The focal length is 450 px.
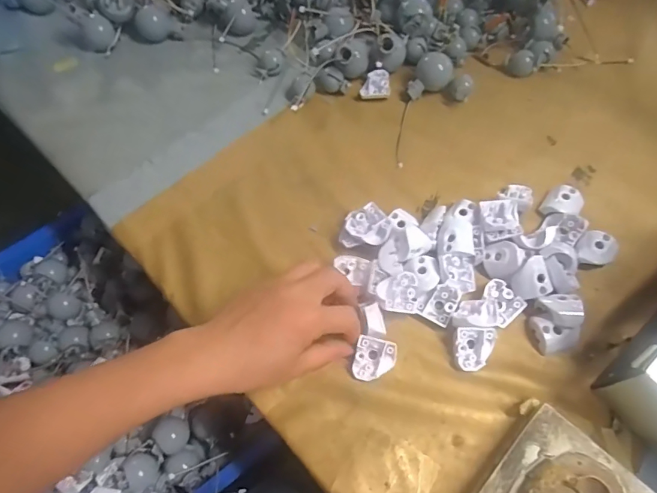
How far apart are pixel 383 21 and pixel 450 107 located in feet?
0.418

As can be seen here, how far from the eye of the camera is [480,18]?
498 millimetres

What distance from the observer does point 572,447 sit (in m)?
0.286

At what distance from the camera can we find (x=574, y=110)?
446 millimetres

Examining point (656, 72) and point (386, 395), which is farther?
point (656, 72)

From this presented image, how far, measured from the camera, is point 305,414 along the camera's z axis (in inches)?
13.08

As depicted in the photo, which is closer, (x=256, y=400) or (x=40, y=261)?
(x=256, y=400)

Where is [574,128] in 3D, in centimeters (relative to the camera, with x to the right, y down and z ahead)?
(25.0, -12.0, 43.6)

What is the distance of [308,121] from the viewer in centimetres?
45.4

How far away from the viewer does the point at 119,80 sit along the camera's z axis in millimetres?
506

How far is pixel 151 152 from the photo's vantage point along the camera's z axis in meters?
0.455

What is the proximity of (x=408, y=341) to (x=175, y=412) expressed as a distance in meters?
0.290

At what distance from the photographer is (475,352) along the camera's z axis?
33.5cm

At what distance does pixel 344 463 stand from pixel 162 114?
375mm

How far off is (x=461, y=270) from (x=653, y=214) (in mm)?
189

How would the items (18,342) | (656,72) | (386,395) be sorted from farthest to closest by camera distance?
1. (18,342)
2. (656,72)
3. (386,395)

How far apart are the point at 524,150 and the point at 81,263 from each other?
53.3cm

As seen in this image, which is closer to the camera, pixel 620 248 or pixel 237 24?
pixel 620 248

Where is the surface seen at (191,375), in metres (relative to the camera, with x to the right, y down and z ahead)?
(-0.084, 0.080, 0.284)

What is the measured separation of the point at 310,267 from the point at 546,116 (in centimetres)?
30.5

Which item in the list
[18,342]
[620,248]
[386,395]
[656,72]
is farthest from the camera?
[18,342]

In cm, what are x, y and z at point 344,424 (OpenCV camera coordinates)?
(1.3, 13.1, 32.8)

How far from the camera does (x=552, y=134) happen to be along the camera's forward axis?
17.20 inches
